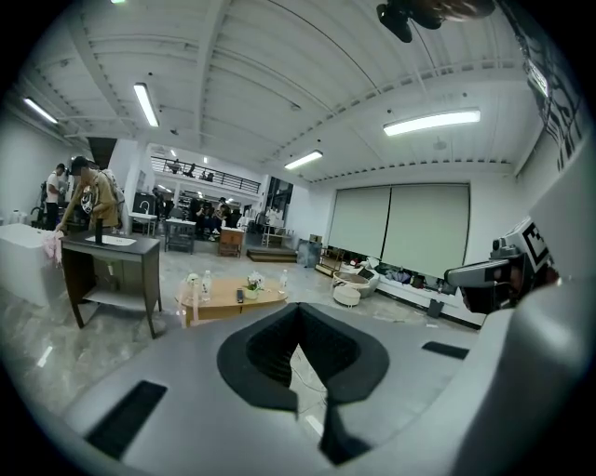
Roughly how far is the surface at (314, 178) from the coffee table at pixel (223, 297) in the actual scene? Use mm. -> 4492 mm
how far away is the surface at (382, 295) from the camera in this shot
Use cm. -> 267.7 cm
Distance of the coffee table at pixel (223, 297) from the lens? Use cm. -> 97.5 cm
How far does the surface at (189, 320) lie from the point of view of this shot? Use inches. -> 30.9 in
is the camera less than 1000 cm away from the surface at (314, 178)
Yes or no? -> Yes
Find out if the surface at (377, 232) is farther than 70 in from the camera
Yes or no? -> Yes
